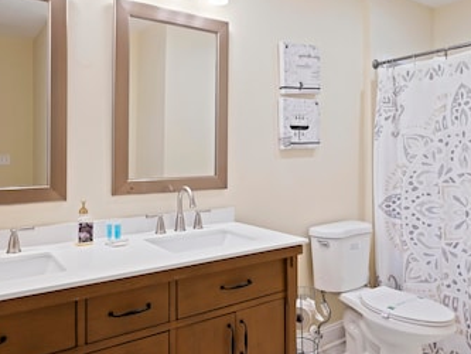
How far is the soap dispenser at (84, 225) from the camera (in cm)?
166.9
